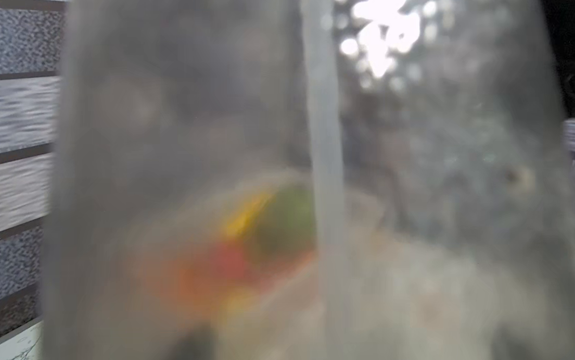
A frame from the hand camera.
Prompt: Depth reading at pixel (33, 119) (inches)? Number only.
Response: 20.8

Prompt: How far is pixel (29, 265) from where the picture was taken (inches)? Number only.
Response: 22.3

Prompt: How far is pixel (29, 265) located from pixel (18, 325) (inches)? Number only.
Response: 3.0

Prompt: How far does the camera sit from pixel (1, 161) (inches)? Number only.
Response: 20.2

